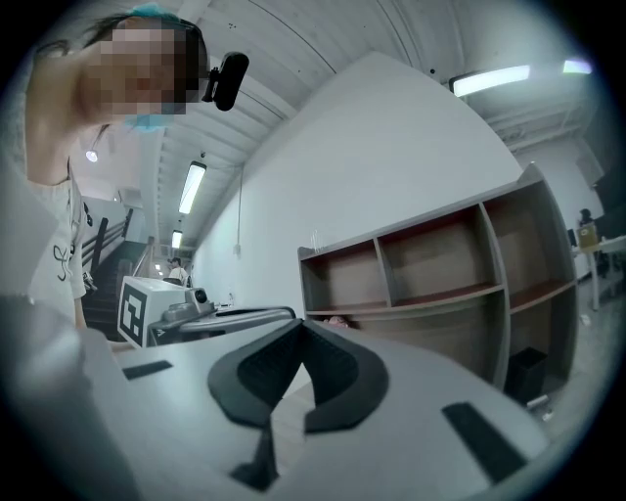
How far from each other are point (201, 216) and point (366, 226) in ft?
10.690

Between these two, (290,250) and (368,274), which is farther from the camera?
(290,250)

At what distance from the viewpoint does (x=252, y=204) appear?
133.6 cm

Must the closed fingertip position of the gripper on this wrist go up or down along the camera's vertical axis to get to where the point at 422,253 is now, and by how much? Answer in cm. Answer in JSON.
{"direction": "up", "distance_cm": 4.0}

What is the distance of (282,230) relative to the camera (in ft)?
3.178

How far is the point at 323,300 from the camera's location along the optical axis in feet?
2.076

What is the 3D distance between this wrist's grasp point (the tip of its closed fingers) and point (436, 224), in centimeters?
47.4

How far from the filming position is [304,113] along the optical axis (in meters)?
1.007

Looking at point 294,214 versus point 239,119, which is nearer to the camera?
point 294,214

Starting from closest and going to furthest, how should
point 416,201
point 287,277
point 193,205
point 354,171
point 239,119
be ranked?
1. point 416,201
2. point 354,171
3. point 287,277
4. point 239,119
5. point 193,205

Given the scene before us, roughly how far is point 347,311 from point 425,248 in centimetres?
33.5

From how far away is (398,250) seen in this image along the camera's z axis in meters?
0.474

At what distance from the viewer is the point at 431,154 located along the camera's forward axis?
0.417m

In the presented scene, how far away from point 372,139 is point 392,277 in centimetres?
65.8

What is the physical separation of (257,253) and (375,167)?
3.255ft

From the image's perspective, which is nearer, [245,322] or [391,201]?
[245,322]

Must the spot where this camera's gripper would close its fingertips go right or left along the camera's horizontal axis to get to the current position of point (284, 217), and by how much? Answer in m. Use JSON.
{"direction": "left", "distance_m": 0.145}

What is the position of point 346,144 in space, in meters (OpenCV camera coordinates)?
(0.220, -0.580, 0.695)

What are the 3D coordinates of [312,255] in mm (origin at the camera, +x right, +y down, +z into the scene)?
(22, 22, 557)

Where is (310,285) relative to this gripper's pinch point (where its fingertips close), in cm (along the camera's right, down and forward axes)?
(2.3, 9.4, 49.6)

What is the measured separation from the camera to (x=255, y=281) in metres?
1.130

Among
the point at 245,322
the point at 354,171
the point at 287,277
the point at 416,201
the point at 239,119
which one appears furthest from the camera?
the point at 239,119

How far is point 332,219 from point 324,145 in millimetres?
516

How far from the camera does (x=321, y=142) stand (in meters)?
0.829

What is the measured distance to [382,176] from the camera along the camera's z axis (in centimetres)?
55.5

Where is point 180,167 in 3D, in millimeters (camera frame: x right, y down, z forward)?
(-1744, -1137, 1509)

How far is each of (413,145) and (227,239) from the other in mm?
1923
